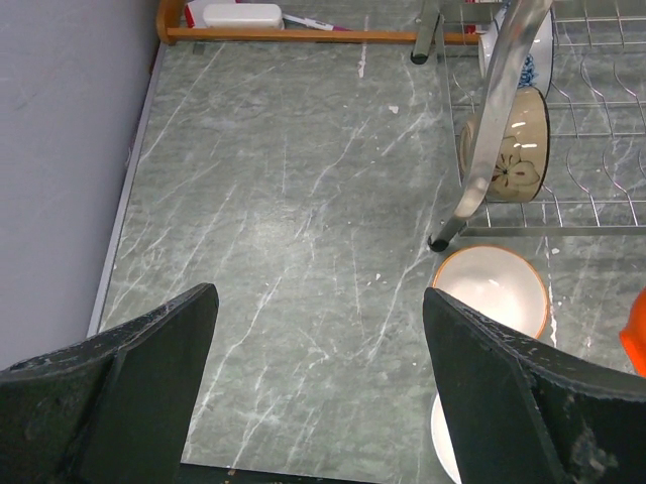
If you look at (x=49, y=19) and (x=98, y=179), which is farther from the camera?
(x=98, y=179)

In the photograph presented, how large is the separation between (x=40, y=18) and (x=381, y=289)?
1.426 ft

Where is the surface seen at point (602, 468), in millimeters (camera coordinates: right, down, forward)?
(41, 33, 58)

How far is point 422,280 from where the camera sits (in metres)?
0.446

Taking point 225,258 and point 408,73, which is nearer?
point 225,258

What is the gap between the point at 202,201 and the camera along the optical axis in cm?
48.4

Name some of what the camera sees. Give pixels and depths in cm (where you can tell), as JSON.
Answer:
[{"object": "blue-and-white bowl", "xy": [533, 50]}, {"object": "tan bowl", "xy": [511, 145], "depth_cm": 34.6}, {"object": "cream-tan bowl", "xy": [494, 290], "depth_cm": 42.5}]

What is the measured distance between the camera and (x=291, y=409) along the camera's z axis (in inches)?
16.26

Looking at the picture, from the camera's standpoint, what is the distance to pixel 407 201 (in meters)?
0.473

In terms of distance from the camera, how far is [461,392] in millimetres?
108

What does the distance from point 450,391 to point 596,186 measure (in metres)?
0.471

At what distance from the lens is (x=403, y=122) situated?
50.4 centimetres

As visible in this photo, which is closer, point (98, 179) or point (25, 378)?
point (25, 378)

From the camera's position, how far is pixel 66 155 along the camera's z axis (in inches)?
16.50

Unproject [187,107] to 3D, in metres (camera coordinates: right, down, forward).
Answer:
(-0.179, -0.184, 0.524)

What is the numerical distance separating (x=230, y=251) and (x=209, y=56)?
28.6 cm

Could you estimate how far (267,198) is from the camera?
482 millimetres

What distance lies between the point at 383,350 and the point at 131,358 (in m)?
0.367
